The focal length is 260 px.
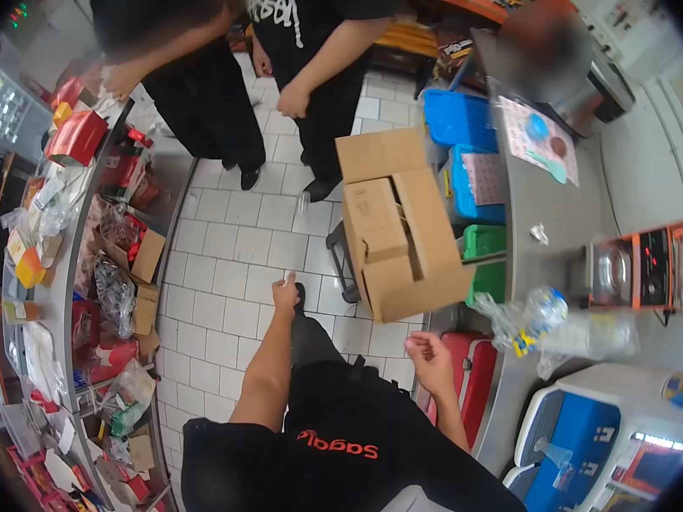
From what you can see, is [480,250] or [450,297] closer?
[450,297]

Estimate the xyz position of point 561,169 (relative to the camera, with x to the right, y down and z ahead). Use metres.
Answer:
(0.734, -0.284, 0.608)

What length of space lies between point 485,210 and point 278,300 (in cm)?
93.9

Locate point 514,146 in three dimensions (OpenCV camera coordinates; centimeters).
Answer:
(52.4, -32.8, 61.8)

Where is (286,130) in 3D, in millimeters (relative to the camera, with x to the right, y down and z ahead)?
(-340, -782, 1480)

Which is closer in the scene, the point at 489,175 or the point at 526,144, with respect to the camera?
the point at 526,144

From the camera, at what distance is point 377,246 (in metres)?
0.672

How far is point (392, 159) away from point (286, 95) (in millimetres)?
343

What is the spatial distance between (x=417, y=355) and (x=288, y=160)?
135.3 centimetres

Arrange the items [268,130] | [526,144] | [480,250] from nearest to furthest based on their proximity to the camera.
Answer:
[526,144], [480,250], [268,130]

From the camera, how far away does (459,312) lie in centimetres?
122.8

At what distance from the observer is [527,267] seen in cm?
56.9

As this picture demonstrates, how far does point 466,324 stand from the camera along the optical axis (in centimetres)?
117.3

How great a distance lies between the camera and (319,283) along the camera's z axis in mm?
1380

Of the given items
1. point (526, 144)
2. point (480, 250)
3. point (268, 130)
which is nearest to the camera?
point (526, 144)

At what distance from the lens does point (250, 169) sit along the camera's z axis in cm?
132.8

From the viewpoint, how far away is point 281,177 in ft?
4.762

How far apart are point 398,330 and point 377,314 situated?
75.1cm

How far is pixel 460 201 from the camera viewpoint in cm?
100.7

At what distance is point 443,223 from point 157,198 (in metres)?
1.468

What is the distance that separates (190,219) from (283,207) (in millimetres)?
606

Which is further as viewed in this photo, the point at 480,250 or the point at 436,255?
the point at 480,250

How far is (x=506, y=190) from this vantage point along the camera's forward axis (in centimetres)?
60.9
